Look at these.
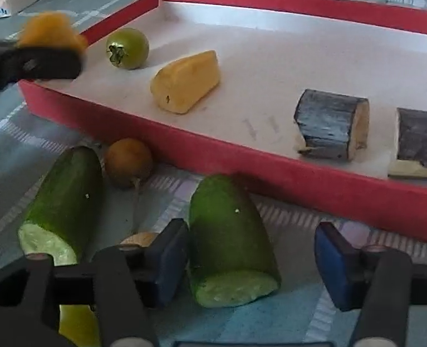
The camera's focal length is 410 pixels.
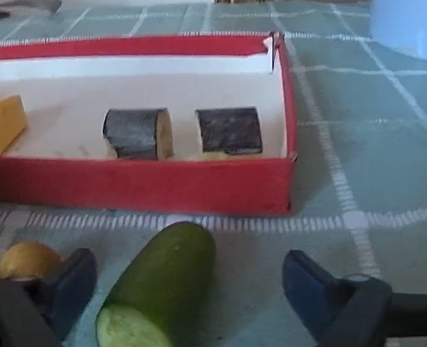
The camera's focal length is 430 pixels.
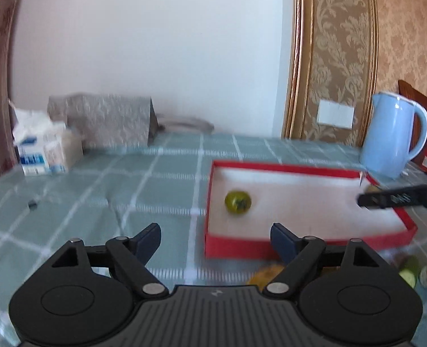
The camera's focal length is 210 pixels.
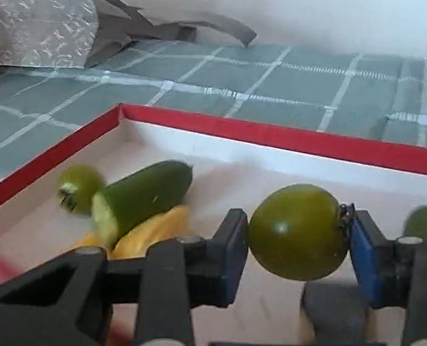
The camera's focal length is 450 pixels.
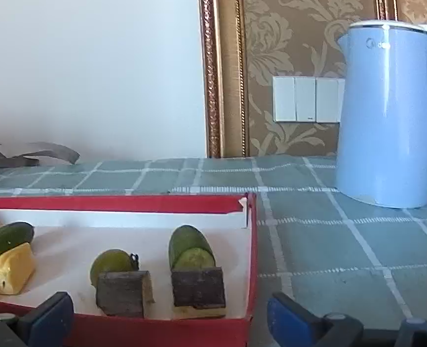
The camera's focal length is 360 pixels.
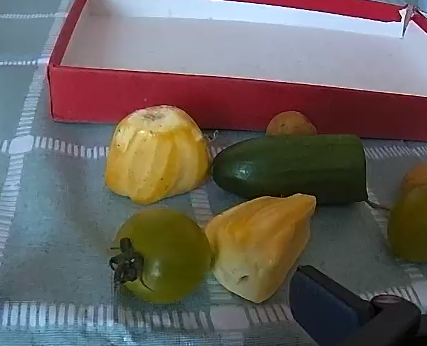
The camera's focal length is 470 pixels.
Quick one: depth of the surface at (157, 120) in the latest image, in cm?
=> Approximately 19.5 centimeters
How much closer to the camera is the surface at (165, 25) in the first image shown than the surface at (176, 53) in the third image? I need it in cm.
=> 26.7 centimeters
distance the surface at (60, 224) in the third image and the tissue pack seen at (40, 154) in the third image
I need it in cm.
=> Approximately 19.8 centimeters
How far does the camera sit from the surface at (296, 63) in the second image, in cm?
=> Approximately 40.2 centimeters
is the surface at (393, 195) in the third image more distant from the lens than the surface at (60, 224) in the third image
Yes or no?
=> No
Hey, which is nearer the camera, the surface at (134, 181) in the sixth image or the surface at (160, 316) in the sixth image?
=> The surface at (160, 316) in the sixth image
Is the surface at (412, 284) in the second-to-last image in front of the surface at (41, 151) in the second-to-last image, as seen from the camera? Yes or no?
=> Yes
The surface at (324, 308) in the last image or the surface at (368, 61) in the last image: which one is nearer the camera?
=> The surface at (324, 308) in the last image
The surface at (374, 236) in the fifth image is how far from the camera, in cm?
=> Approximately 35.3 centimeters
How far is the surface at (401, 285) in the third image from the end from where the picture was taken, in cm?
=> Approximately 9.1 centimeters
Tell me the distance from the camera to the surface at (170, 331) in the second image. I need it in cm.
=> Approximately 13.7 centimeters
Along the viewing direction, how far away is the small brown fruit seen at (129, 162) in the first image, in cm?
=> Approximately 21.8 centimeters
